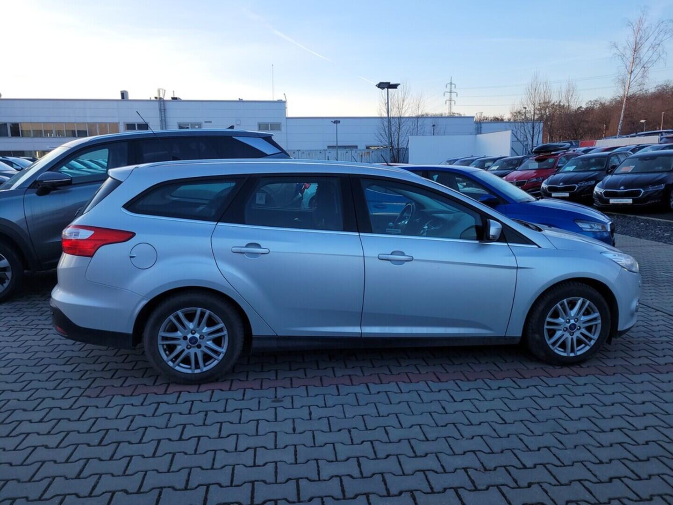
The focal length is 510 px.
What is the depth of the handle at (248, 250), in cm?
319.0
